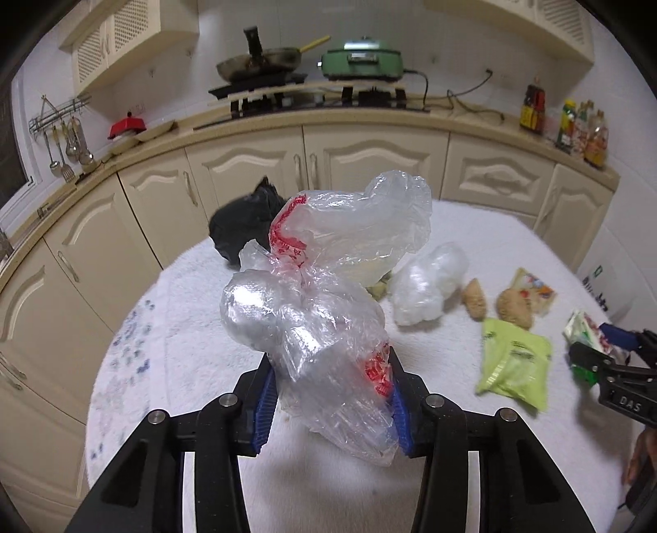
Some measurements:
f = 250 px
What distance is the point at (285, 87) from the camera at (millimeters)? Depth: 676 mm.
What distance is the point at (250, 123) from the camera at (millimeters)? Depth: 671 mm.
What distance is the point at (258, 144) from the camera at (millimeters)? Depth: 719 mm.
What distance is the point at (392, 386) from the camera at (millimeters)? Depth: 92 mm.
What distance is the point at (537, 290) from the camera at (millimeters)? Depth: 226 mm.
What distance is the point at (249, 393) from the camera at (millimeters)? Depth: 83 mm.
